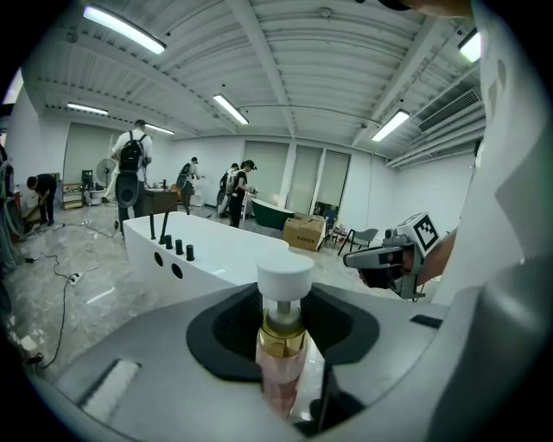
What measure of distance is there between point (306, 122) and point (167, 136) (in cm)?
550.7

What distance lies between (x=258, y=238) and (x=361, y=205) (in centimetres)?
346.1

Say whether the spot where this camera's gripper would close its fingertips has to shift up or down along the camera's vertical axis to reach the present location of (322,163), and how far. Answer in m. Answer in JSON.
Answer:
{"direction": "up", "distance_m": 1.712}

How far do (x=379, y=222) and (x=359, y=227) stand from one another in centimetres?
63.6

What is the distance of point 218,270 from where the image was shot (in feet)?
2.054

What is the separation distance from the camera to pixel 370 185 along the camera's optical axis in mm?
3236

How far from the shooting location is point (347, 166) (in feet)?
11.325

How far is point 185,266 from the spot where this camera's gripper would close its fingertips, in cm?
77.1

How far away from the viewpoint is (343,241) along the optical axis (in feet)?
11.459

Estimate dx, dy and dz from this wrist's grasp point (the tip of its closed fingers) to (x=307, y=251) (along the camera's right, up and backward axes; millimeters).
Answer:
(576, -573, -2377)

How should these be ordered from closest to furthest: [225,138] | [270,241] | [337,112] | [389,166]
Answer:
[270,241], [337,112], [389,166], [225,138]

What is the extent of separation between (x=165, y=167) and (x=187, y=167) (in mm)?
2625

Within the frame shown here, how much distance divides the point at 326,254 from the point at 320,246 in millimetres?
192

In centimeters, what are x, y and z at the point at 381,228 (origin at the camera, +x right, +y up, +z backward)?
(309.6, -25.3, -328.2)

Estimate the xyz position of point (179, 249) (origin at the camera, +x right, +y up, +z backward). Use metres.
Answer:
(-0.574, -0.177, -0.649)

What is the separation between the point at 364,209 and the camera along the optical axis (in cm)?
338.1

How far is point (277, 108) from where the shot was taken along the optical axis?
241.5cm

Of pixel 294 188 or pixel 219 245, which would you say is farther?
pixel 294 188

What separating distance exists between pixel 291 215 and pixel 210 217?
2267mm

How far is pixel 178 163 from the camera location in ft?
15.025

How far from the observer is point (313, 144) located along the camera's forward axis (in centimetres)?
351.3

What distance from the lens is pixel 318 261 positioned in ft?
7.203

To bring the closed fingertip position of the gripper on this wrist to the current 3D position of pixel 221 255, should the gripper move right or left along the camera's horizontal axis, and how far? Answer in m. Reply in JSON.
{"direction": "left", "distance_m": 0.366}

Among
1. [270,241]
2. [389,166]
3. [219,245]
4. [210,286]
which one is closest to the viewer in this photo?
[210,286]

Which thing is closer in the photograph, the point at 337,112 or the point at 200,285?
the point at 200,285

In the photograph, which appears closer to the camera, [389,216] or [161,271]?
[161,271]

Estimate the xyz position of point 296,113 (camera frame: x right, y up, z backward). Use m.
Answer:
(0.451, 2.483, -2.525)
